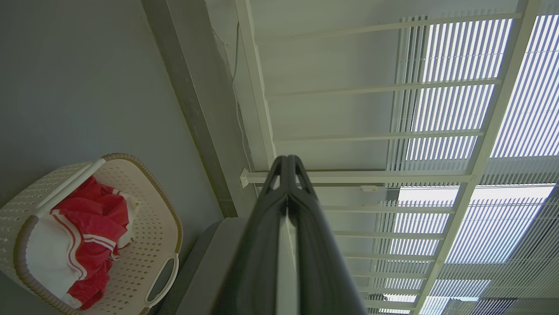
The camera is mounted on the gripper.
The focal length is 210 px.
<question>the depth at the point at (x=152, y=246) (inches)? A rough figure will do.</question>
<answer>Its depth is about 19 in.</answer>
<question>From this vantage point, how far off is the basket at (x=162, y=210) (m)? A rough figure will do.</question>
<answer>It's about 0.48 m away.</answer>
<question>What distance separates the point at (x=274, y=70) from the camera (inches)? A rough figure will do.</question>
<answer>Somewhere near 36 in.</answer>
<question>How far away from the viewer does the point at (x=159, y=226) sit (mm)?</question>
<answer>495 mm or so.</answer>
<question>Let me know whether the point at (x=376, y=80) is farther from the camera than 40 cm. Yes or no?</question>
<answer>Yes.</answer>
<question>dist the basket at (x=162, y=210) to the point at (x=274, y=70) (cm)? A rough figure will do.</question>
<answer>approx 70 cm</answer>
